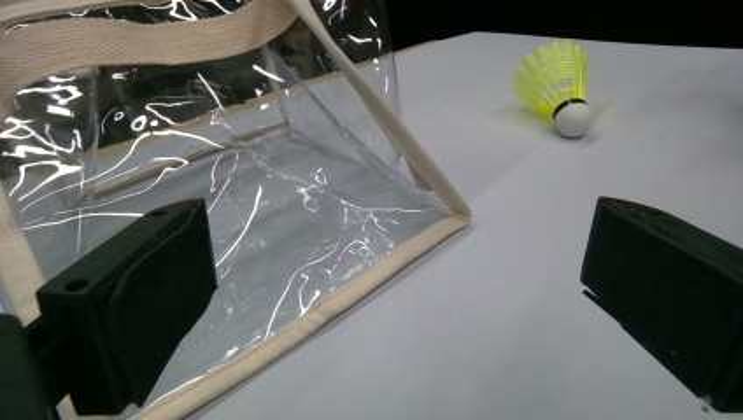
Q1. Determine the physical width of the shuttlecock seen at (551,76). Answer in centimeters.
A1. Around 5.9 centimeters, I'd say.

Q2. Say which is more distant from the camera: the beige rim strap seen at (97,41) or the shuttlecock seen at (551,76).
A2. The shuttlecock is deeper.

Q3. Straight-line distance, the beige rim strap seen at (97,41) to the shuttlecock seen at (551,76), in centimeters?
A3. About 31.3 centimeters apart.

